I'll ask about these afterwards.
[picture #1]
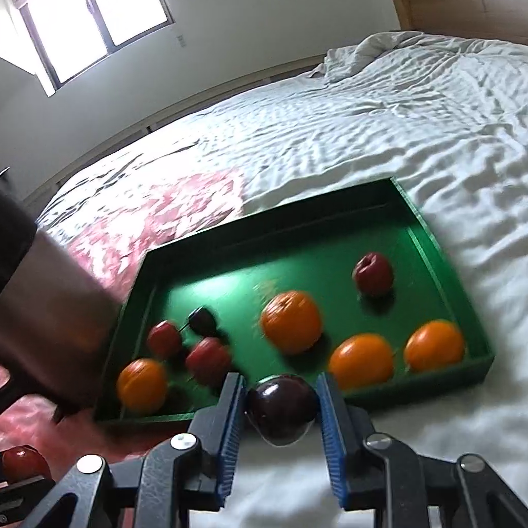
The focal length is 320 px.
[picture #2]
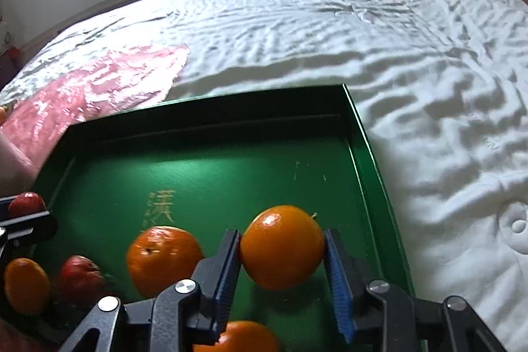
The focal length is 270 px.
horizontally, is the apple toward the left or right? Left.
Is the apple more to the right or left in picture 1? Right.
